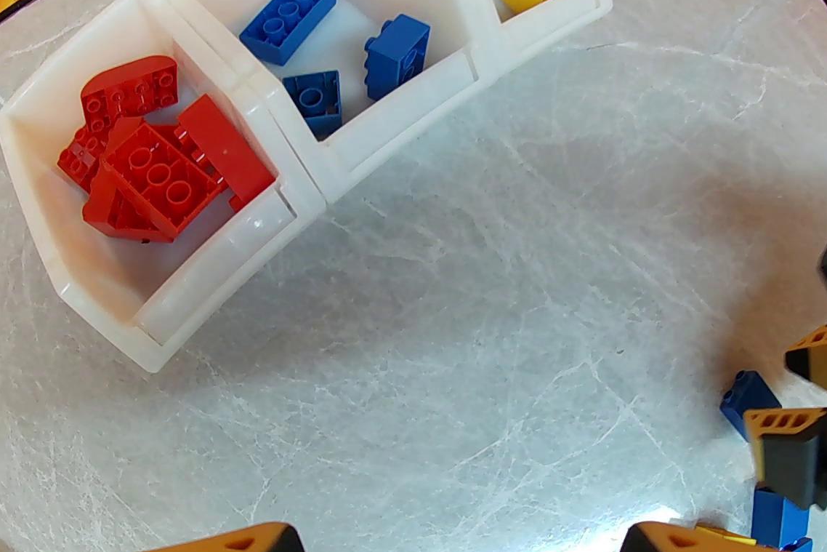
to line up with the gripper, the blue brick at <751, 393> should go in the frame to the left.
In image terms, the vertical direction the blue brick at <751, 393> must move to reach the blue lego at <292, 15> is up.
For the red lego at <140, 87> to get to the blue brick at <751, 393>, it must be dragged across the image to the right.
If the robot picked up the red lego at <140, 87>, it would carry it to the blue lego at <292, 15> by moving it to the right in the frame.
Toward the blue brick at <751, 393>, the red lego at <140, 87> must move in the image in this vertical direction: down.
